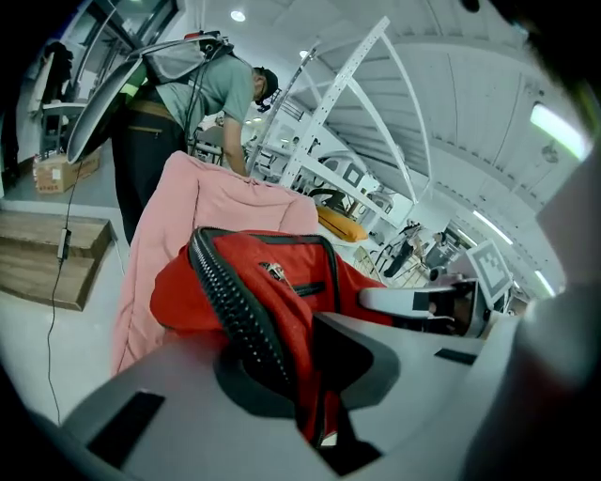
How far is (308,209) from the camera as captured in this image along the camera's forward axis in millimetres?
628

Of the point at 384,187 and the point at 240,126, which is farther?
the point at 384,187

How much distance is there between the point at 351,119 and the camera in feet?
2.336

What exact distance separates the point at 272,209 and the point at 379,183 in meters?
2.087

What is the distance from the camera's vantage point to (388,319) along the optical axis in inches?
5.25

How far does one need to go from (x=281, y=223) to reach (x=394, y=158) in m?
0.931

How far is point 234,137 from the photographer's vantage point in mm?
550

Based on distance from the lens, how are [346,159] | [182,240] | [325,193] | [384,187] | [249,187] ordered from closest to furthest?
[182,240], [249,187], [346,159], [325,193], [384,187]

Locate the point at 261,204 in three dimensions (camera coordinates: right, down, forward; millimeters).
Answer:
(-146, -142, 511)

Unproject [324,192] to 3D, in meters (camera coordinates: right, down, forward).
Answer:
(0.282, -0.594, 1.615)

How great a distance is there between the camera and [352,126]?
0.795 m

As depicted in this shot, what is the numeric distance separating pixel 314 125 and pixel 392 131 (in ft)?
4.240

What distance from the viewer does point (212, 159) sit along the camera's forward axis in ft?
6.513

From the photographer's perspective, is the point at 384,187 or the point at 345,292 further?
the point at 384,187

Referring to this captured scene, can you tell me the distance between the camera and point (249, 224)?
523mm

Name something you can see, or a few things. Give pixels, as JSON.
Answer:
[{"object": "grey shirt", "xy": [203, 88]}]

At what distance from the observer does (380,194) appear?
1687mm

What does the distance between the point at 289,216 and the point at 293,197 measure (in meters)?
0.086
